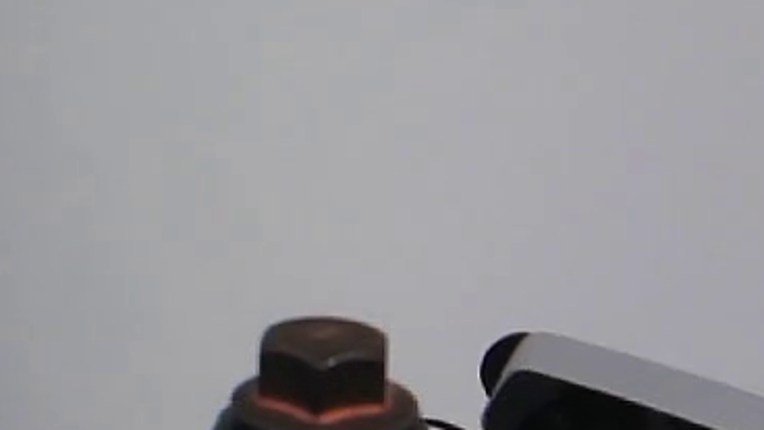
The bolt has a width of 0.5 in.
